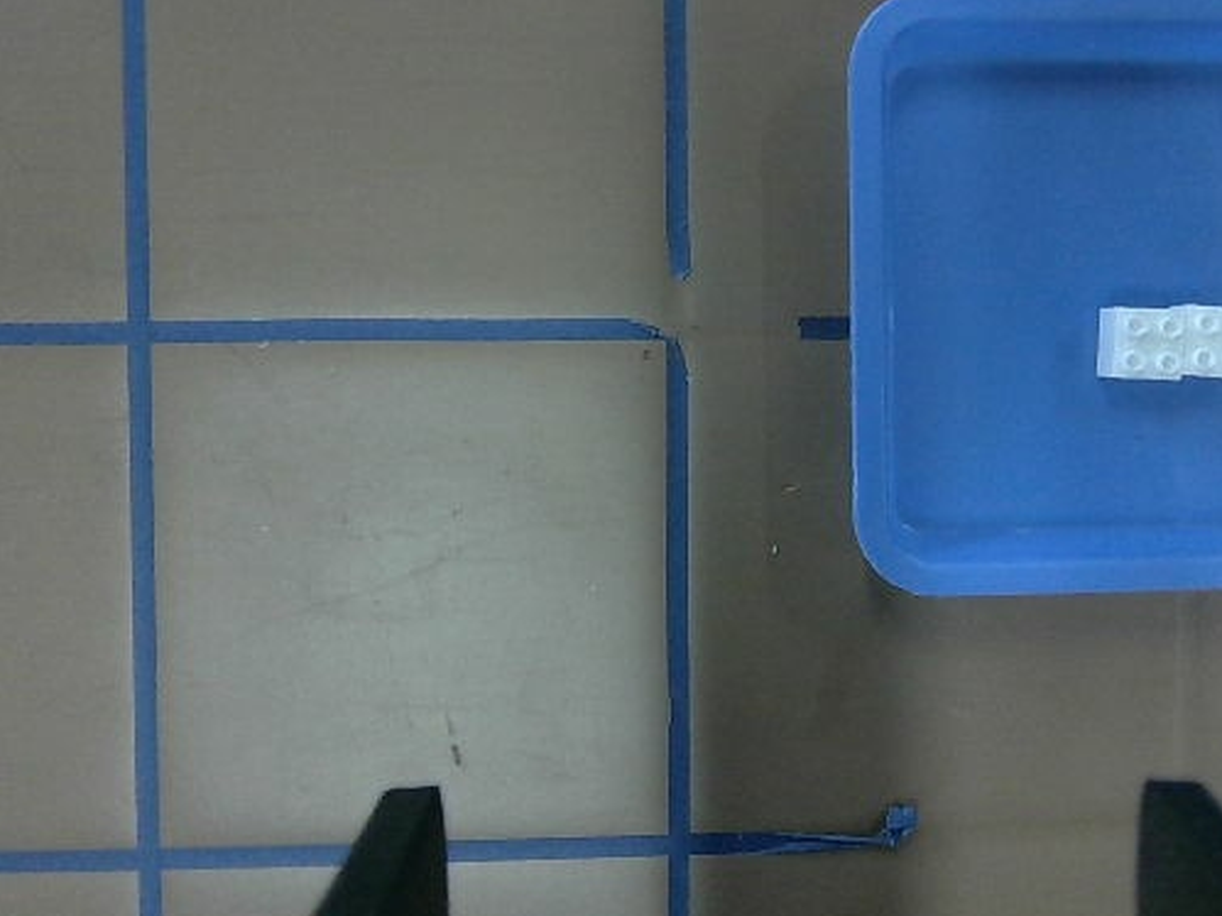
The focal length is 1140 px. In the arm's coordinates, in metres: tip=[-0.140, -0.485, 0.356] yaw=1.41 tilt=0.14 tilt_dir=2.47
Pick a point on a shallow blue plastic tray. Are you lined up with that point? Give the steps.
Shallow blue plastic tray: at (1071, 153)
Where the gripper would land: (689, 520)
Error right in the image ≈ 0.180 m
Error up in the image ≈ 0.168 m
Image right, in the arm's axes = (cos(yaw), sin(yaw)) = (cos(1.41), sin(1.41)) = (0.160, 0.987)
Image up, in the arm's axes = (-sin(yaw), cos(yaw)) = (-0.987, 0.160)
Move = error right × image right + error up × image up = 0.180 × (0.160, 0.987) + 0.168 × (-0.987, 0.160) = (-0.137, 0.205) m
New position = tip + move = (-0.140, -0.485) + (-0.137, 0.205) = (-0.277, -0.280) m
Length of the move = √((-0.137)² + 0.205²) = 0.247 m
Lined up (within 0.02 m)? 0.247 ≥ 0.02, so no
